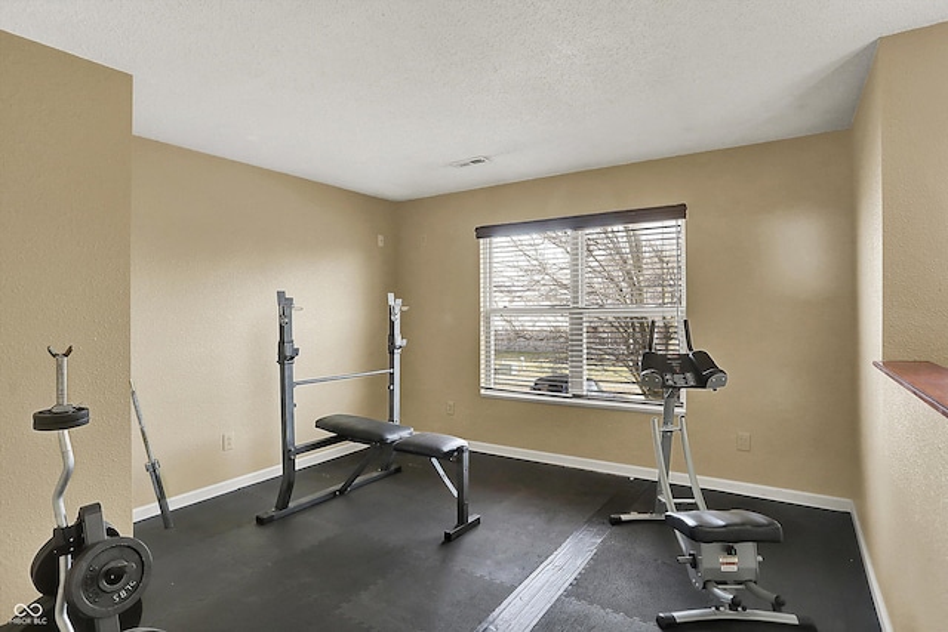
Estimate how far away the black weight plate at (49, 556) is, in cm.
159.2
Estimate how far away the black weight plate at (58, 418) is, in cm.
149.9
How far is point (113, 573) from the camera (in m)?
1.526
